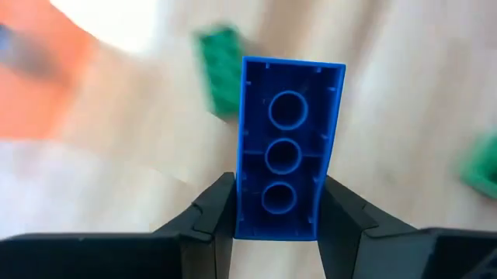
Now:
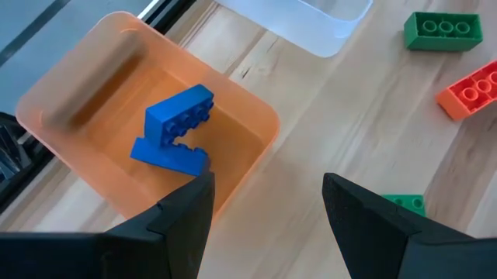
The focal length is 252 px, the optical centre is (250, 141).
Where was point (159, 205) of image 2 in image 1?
on the gripper
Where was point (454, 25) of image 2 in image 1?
out of view
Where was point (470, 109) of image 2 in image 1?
out of view
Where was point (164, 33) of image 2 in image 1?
out of view
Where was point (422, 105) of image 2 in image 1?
out of view
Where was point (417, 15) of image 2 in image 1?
out of view
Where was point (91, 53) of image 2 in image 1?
out of view
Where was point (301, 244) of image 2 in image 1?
[141, 122]
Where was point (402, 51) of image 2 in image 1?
out of view
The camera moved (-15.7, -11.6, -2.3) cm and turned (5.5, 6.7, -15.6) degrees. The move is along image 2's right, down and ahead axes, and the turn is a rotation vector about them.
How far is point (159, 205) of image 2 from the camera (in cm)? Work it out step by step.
Same point in image 1: it moves with the camera, so can't triangulate
Estimated depth ≈ 7.2 cm
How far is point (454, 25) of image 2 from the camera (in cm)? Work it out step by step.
Same point in image 1: out of view, so can't triangulate
Estimated depth ≈ 25.9 cm
